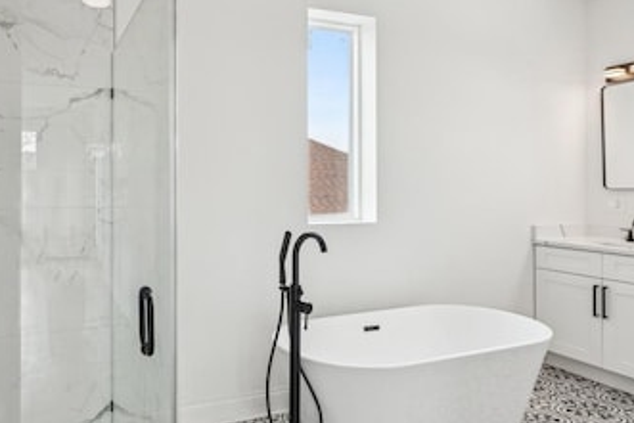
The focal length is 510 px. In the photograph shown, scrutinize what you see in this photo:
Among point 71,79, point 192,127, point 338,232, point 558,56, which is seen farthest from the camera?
point 558,56

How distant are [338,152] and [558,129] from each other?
179 centimetres

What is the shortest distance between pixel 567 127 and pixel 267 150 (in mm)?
2460

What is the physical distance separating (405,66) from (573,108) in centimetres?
155

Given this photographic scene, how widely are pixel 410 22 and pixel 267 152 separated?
4.38ft

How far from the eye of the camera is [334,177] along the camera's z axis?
323 centimetres

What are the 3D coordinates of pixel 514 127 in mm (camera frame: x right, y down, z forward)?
(1313, -604, 3835)

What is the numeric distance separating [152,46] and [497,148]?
2725mm

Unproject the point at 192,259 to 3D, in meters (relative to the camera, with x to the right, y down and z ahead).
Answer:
(-0.66, 0.25, 2.59)

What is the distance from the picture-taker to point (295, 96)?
9.39ft

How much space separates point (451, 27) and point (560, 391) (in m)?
2.35

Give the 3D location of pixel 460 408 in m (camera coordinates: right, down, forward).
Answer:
(0.57, 0.83, 2.39)

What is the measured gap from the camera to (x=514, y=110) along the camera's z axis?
383cm

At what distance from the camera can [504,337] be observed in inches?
121

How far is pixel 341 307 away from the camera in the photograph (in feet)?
10.2

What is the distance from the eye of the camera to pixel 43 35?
1.59 m

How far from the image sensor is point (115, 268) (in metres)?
1.83

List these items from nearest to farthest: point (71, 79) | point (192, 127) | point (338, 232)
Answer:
1. point (71, 79)
2. point (192, 127)
3. point (338, 232)

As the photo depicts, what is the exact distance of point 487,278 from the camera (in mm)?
3756

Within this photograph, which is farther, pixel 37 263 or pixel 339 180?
pixel 339 180

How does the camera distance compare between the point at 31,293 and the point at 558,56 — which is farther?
the point at 558,56

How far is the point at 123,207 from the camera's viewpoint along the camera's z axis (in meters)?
1.81

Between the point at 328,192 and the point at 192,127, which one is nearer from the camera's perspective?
the point at 192,127
